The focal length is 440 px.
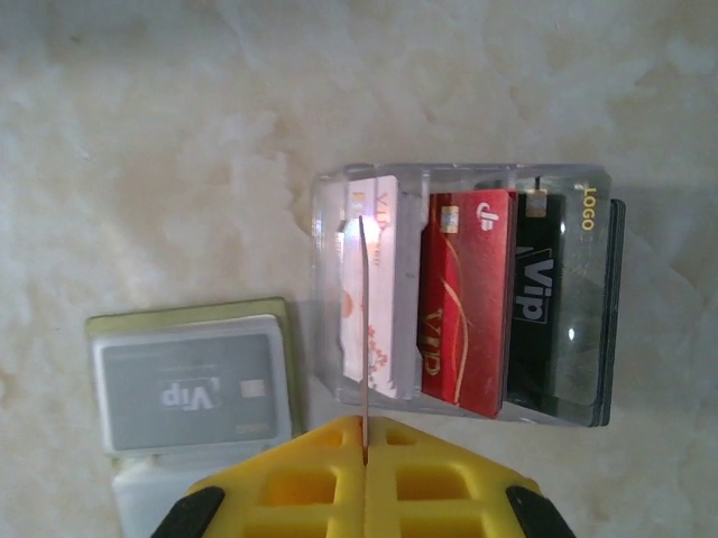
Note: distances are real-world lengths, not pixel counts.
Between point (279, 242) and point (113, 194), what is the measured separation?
0.295ft

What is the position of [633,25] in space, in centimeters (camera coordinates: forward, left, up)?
(22.1, -13.9, 12.6)

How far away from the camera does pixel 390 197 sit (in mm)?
179

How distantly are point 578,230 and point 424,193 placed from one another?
59mm

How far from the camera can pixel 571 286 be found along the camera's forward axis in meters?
0.17

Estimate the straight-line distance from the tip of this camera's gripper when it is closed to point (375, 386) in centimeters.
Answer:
10.1

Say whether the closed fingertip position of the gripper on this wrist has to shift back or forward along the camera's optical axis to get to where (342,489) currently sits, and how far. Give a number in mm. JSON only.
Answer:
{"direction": "back", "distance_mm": 30}

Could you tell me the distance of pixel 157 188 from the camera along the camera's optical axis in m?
0.23

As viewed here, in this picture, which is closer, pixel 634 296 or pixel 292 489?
pixel 292 489

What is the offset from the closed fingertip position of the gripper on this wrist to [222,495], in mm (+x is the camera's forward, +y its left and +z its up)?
(-32, 20, 4)

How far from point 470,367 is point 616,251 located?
0.07 meters

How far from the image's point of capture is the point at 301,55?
0.22 metres

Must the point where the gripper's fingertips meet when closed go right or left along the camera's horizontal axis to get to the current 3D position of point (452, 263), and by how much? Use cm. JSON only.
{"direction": "right", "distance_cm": 3.7}

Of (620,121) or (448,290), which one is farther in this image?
(620,121)

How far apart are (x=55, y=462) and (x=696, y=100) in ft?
1.28

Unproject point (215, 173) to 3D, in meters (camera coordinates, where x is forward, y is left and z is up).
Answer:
(0.227, 0.074, 0.052)

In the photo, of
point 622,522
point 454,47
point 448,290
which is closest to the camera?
point 448,290

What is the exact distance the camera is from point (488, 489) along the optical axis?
6.3cm

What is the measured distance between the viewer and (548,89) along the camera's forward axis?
0.733 feet

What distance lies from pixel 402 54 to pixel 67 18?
6.69 inches

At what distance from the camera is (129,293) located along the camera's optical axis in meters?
0.23

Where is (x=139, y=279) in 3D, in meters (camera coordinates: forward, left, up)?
(0.231, 0.116, -0.003)

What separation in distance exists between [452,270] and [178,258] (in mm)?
142

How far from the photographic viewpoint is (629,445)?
23.9cm

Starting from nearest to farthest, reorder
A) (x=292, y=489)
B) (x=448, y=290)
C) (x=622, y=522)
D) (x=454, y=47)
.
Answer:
(x=292, y=489) < (x=448, y=290) < (x=454, y=47) < (x=622, y=522)

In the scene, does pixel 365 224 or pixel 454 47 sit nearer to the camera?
pixel 365 224

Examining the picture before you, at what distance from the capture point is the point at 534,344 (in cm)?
17.7
